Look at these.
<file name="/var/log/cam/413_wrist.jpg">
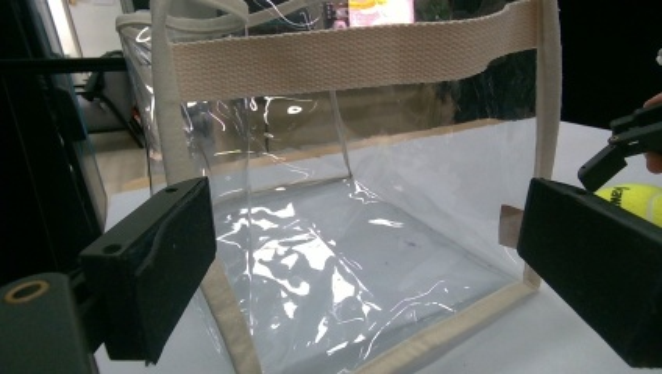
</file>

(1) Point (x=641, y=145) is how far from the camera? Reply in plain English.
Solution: That's 27.3 cm.
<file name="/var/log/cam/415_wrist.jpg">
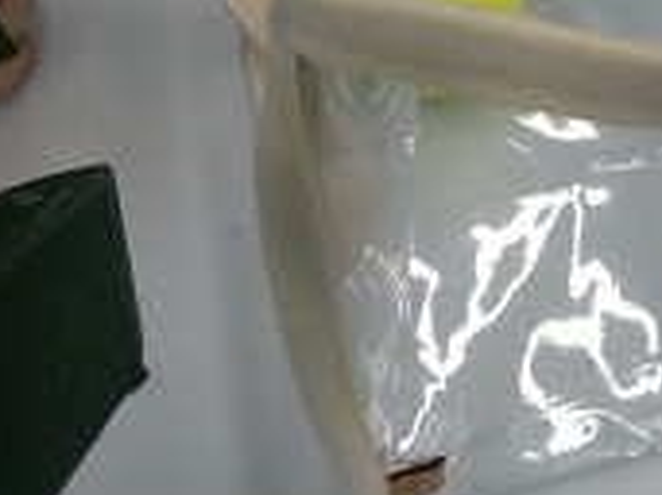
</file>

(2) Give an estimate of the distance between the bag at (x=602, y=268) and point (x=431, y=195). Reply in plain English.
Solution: Approximately 7.1 cm.
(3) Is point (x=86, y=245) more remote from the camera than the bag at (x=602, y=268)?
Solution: no
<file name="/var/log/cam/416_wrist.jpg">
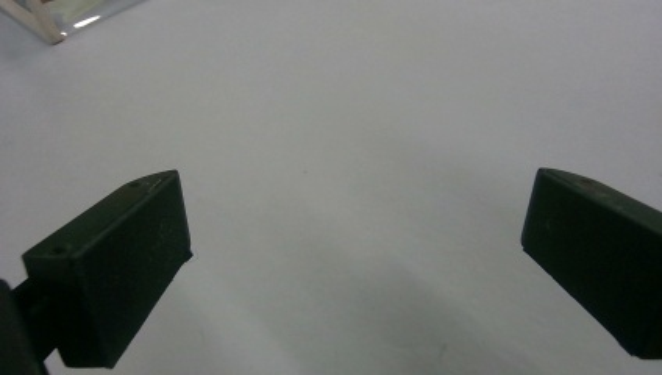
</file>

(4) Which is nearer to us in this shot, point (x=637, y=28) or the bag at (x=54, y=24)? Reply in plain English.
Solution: Point (x=637, y=28) is the nearer one.
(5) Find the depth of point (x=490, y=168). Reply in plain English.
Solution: It's 17.1 cm away.
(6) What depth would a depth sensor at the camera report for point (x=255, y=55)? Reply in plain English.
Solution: Around 24.7 cm.
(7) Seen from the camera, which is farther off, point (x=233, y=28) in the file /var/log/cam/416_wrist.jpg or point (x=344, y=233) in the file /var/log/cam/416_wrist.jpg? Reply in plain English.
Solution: Point (x=233, y=28) in the file /var/log/cam/416_wrist.jpg is deeper.
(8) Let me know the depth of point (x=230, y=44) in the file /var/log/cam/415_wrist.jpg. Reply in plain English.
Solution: Close to 35.6 cm.
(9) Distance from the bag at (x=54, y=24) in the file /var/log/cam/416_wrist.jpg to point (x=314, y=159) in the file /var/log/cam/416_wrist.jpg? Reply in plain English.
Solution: ~25.6 cm
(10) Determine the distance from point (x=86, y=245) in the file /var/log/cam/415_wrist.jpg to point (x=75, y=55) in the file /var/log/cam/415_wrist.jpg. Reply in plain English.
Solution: Close to 30.4 cm.
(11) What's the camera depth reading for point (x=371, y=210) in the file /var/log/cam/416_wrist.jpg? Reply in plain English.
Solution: 16.2 cm from the camera.
